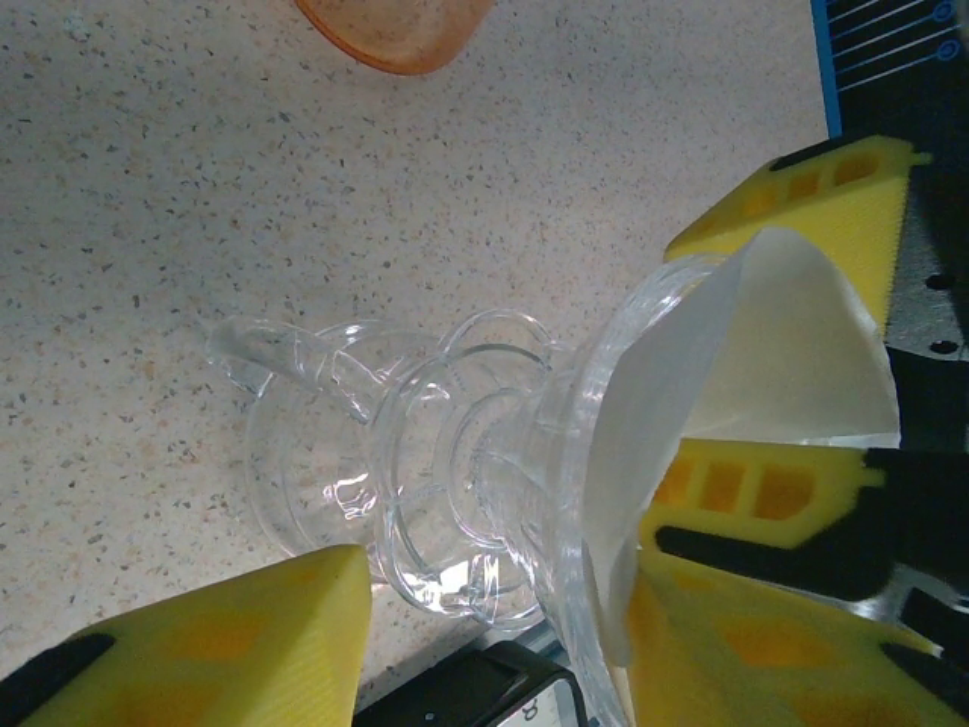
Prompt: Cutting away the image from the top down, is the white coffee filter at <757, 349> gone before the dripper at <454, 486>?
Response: Yes.

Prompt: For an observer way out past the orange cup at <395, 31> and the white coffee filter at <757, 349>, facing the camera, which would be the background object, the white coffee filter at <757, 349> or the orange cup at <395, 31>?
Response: The white coffee filter.

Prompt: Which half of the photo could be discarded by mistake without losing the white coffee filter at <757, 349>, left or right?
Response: Left.

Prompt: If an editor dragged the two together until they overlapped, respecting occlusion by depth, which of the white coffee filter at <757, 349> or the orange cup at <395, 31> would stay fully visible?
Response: The white coffee filter.

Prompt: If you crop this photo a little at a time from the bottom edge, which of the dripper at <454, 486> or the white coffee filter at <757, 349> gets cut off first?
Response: The dripper.

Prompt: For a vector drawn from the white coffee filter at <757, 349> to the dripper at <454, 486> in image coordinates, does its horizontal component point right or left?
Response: Left.

